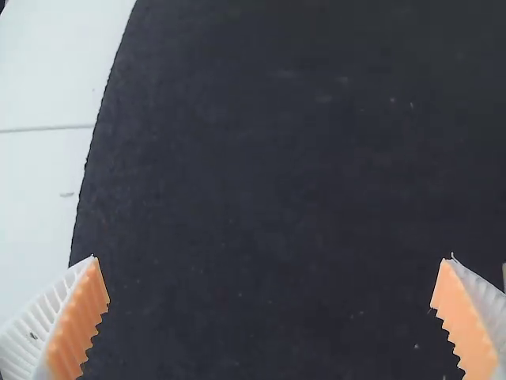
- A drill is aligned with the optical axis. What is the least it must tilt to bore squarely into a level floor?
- 22°.
